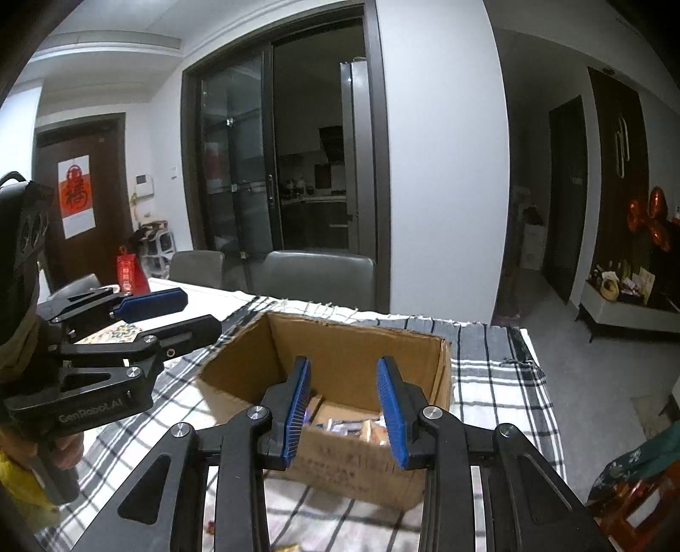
Which of the spot at pixel (464, 264) and the spot at pixel (549, 412) is at the front, depth-wise? Tell me briefly.
=> Going with the spot at pixel (549, 412).
Given the spot at pixel (544, 352) and the spot at pixel (373, 310), return the one closer to the camera. Tell me briefly.
=> The nearer one is the spot at pixel (373, 310).
The spot at pixel (449, 437) is how far from the camera? [centimetres] Tell me briefly.
=> Close to 6.6 cm.
I want to know how far the spot at pixel (209, 102) is from the camera. [centimetres] Tell me briefly.
=> Looks like 140.0 cm.
Would you say the spot at pixel (222, 375) sits under 10 cm away from the camera?
=> no
dist the spot at pixel (544, 352) to the spot at pixel (373, 310)? [centimetres] Tell me briefly.
=> Just about 150.5 cm.
